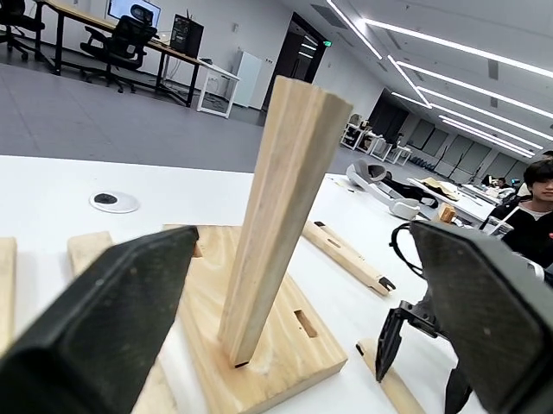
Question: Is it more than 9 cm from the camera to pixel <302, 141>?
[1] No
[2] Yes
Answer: [2]

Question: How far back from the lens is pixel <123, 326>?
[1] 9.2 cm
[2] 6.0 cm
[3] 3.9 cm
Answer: [2]

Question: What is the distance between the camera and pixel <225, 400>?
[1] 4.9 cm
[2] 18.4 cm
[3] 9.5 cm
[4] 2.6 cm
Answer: [2]

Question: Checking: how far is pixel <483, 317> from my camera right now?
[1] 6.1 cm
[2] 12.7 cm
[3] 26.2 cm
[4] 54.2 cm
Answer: [1]

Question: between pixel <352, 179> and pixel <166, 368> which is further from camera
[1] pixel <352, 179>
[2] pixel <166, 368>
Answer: [1]

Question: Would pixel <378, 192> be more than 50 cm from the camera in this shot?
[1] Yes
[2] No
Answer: [1]

